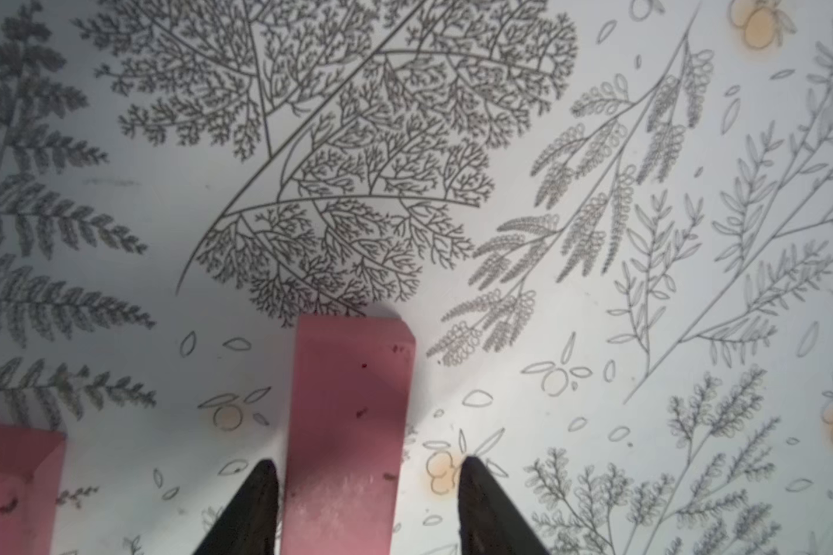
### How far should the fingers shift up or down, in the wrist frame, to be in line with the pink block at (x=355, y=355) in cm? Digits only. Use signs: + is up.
2.9

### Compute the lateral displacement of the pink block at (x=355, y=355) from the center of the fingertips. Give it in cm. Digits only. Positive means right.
-0.2

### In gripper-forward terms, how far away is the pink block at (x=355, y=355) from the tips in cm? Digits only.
0.7

